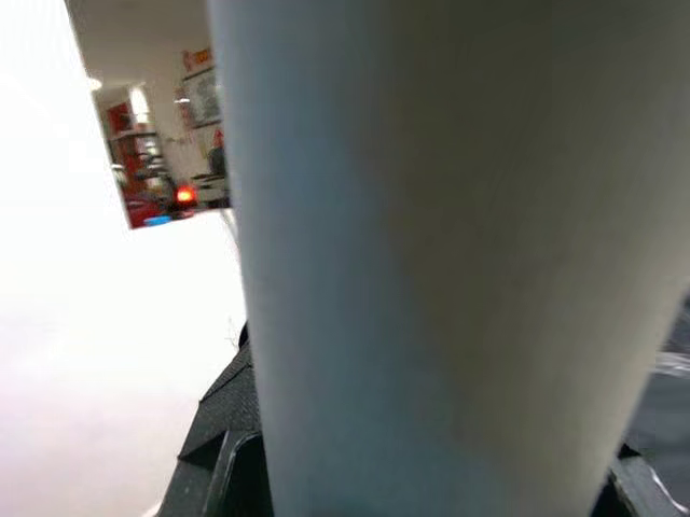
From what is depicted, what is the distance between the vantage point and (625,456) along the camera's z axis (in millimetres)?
66

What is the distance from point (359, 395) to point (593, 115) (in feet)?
0.126

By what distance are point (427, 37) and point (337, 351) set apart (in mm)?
34

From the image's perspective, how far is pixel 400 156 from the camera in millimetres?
40

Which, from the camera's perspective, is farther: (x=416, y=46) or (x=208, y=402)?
(x=208, y=402)

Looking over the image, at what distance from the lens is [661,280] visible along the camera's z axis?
4.8 cm

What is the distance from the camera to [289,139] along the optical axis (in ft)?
0.142

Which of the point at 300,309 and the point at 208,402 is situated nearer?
the point at 300,309

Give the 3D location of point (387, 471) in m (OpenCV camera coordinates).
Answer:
(0.006, 0.029, 0.056)

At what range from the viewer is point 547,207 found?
4.0 centimetres

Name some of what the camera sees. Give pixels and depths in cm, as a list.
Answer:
- leg (453,260): 4.2 cm

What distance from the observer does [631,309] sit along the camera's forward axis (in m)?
0.048

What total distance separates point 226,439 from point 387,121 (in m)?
0.052

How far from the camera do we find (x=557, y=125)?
3.8cm

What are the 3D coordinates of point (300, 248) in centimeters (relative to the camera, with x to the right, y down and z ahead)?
(-0.5, -0.1, 4.7)

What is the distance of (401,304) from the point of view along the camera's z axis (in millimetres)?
45
